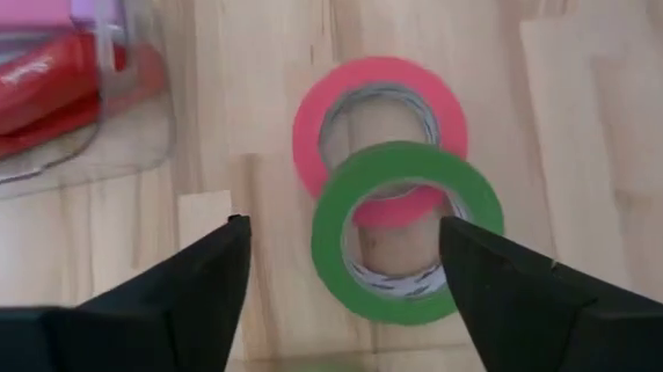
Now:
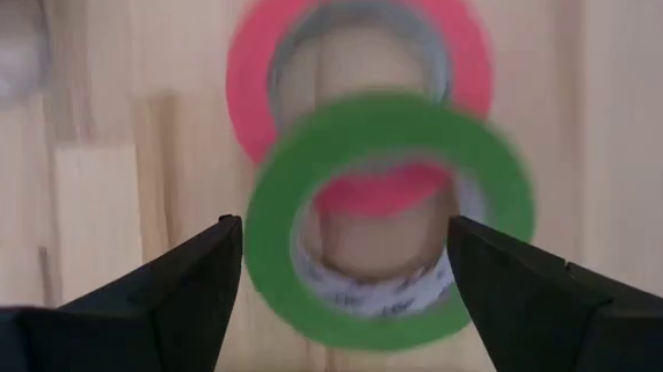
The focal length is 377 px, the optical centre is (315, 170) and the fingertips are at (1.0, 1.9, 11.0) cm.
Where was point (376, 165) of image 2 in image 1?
[393, 192]
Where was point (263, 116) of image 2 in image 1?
[317, 164]
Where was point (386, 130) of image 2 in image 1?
[397, 168]
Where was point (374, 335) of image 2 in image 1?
[404, 312]
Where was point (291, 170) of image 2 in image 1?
[340, 197]
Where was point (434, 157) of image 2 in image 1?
[429, 183]
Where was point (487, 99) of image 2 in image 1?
[465, 146]
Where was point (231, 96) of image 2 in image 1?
[295, 152]
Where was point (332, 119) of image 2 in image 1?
[363, 164]
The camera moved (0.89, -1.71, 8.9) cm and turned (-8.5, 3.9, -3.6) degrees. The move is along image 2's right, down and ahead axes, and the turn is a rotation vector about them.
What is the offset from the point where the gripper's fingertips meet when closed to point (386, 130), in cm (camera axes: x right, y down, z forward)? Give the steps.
Same point in image 1: (397, 168)
Lens distortion: small, but the shift is too small to rely on once the turn is undone
Estimated depth ≈ 13.7 cm
Right of the camera = (x − centre x) × depth / focal length = (386 − 315) × 13.7 / 377 = 2.6 cm
Down from the camera = (y − centre y) × depth / focal length = (130 − 170) × 13.7 / 377 = -1.5 cm
From the fingertips = (right, down, depth) − fingertips = (2.6, -1.5, 13.7) − (1.0, 1.9, 11.0) = (1.6, -3.4, 2.7) cm
Would the fingertips close on that exact spot? no
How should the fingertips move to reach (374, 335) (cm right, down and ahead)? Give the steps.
Same point in image 1: (404, 312)
Lens distortion: small
With the camera's turn undone = (404, 312) rotated by (8.5, -3.9, 3.6) degrees = (367, 254)
Disparity in y = 254 − 335 = -81 px
Pixels from centre = 254 − 170 = 84 px
Depth = (focal length × move down − pixels from centre × move ahead) / disparity = (377 × (-1.71) − 84 × 8.9) / (-81) = (-644.67 − 747.6) / (-81) = -1392.27 / (-81) = 17.2 cm
Right of the camera = (x − centre x) × depth / focal length = (374 − 315) × 17.2 / 377 = 2.7 cm
Down from the camera = (y − centre y) × depth / focal length = (335 − 170) × 17.2 / 377 = 7.5 cm
From the fingertips = (right, down, depth) − fingertips = (2.7, 7.5, 17.2) − (1.0, 1.9, 11.0) = (1.7, 5.6, 6.2) cm
Would the fingertips close on that exact spot? no
